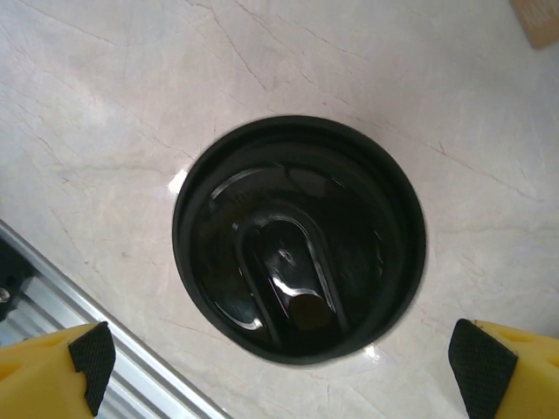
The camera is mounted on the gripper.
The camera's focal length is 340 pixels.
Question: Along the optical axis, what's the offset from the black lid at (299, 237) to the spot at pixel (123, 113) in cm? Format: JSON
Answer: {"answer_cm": 13.5}

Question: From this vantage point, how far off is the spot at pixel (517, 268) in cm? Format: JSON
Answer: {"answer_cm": 20.6}

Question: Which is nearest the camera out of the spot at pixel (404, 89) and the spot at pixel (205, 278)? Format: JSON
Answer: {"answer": "spot at pixel (205, 278)"}

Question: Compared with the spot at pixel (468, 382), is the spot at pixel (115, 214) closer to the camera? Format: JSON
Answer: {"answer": false}

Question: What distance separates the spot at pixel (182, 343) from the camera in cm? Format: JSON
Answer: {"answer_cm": 27.1}

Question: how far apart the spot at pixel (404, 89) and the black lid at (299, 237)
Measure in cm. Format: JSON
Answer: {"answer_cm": 13.9}

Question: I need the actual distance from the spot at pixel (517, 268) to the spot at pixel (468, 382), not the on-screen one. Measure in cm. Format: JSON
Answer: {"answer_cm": 15.6}

